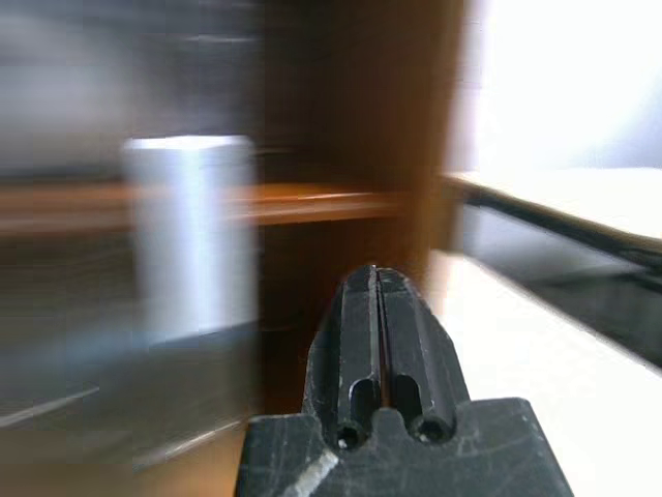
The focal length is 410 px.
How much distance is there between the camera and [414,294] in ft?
0.298

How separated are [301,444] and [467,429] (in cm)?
2.5

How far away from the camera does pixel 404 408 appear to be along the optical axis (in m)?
0.069

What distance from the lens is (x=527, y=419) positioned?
0.061 m

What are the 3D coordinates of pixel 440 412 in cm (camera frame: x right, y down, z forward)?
(1.8, 2.5, 6.3)

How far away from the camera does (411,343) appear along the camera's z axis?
0.244 feet

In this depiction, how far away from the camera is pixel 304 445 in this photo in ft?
0.196

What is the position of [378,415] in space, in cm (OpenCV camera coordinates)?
(0.8, 2.6, 6.3)

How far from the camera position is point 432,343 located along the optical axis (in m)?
0.076

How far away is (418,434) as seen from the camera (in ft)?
0.206

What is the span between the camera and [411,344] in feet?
0.243

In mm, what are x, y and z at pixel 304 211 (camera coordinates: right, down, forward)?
(-10, -19, 198)

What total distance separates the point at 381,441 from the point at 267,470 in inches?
0.67

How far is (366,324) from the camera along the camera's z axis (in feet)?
0.263
